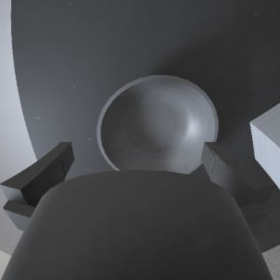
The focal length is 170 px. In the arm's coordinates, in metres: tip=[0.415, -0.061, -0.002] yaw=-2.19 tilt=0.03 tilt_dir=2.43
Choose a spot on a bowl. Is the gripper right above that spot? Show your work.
Bowl: pixel (157, 125)
Going straight down, the gripper lands at: (138, 119)
Offset right in the picture ≈ 0.018 m
Offset up in the picture ≈ -0.007 m
Picture right, in the arm's axes = (cos(yaw), sin(yaw)) = (cos(-2.19), sin(-2.19)) = (-0.580, -0.814)
Picture up, in the arm's axes = (-sin(yaw), cos(yaw)) = (0.814, -0.580)
Move = offset right * picture right + offset up * picture up = 0.018 * (-0.580, -0.814) + (-0.007) * (0.814, -0.580) = (-0.016, -0.011) m
Target = tip + move = (0.415, -0.061) + (-0.016, -0.011) = (0.399, -0.072) m
Length of the move = sqrt((-0.016)^2 + (-0.011)^2) = 0.019 m
Lined up (within 0.02 m)? 0.019 < 0.02, so yes
